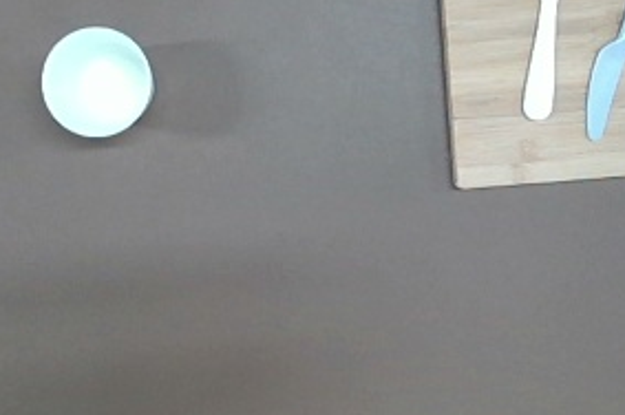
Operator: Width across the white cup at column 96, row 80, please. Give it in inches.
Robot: Approximately 3.1 inches.
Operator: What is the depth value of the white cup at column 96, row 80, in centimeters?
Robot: It's about 60.4 centimeters away.
